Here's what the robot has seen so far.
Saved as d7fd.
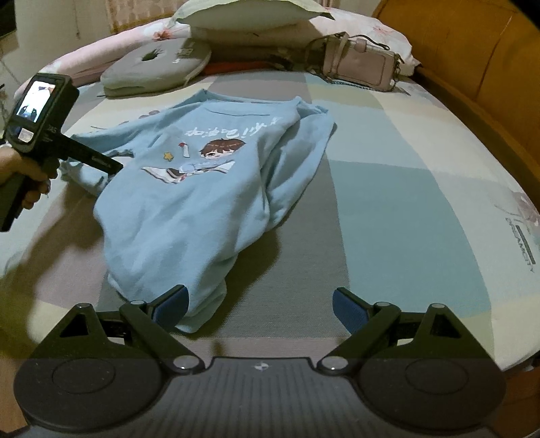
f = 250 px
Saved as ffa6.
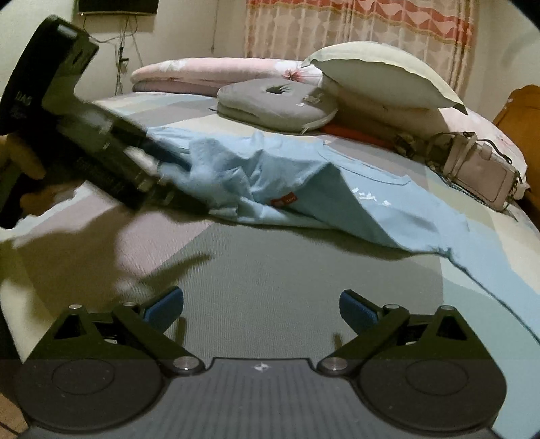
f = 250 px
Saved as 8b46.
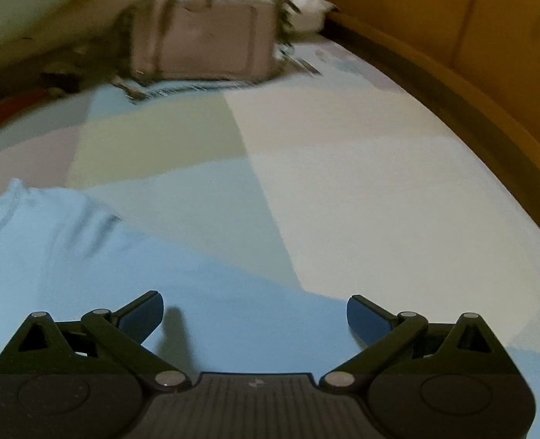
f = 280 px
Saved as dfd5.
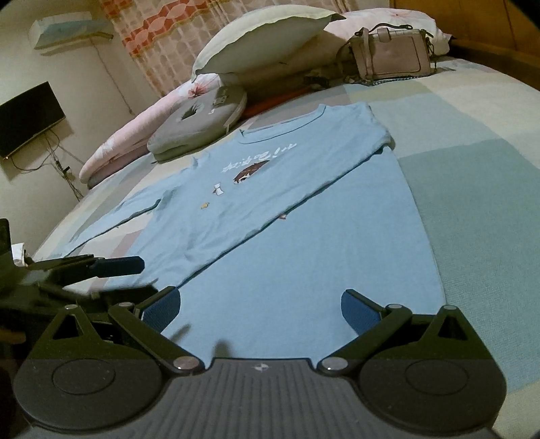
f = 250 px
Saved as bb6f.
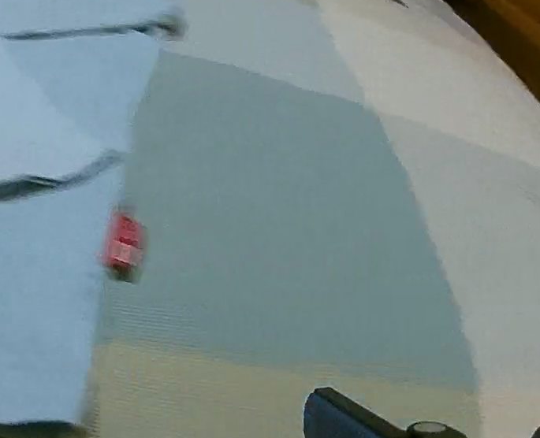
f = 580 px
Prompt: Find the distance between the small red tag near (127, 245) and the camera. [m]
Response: About 0.213 meters

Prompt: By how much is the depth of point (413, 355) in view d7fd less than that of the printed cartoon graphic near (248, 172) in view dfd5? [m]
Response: 0.301 meters

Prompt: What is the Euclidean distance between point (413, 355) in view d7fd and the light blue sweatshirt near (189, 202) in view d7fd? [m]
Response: About 0.200 meters

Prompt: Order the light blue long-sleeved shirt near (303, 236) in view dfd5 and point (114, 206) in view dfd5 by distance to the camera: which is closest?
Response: The light blue long-sleeved shirt near (303, 236) in view dfd5

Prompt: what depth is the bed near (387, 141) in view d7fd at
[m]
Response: About 0.384 meters

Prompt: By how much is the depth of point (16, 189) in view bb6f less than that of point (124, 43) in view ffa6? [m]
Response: 1.152 meters

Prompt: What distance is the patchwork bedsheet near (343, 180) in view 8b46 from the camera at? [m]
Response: About 0.238 meters

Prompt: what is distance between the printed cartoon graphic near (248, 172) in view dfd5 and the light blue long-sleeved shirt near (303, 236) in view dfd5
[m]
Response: About 0.182 meters

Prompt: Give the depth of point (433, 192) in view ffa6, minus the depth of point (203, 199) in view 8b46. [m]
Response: 0.203 meters

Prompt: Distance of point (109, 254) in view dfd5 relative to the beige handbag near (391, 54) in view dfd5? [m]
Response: About 0.763 meters

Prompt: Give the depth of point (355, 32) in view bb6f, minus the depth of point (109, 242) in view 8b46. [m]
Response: 0.388 meters

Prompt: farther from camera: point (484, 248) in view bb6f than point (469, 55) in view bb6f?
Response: No

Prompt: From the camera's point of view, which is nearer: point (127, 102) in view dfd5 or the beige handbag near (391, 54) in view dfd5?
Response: The beige handbag near (391, 54) in view dfd5

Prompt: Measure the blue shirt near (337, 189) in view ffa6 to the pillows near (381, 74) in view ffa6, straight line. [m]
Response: About 0.507 meters

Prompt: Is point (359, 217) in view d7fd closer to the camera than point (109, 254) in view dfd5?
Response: Yes

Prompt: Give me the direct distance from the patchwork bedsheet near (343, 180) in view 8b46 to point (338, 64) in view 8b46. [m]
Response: About 0.316 meters

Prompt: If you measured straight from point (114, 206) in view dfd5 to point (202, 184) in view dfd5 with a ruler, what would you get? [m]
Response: About 0.367 meters

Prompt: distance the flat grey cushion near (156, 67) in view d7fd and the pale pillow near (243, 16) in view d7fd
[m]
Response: About 0.283 meters

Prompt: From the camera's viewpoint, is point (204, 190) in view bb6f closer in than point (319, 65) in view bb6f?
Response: Yes

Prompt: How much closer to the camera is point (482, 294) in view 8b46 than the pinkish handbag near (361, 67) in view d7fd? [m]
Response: 0.395 meters

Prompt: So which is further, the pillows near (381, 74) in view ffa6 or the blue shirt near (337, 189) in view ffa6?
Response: The pillows

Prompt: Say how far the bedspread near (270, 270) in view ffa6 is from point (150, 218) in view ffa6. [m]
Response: About 0.138 meters

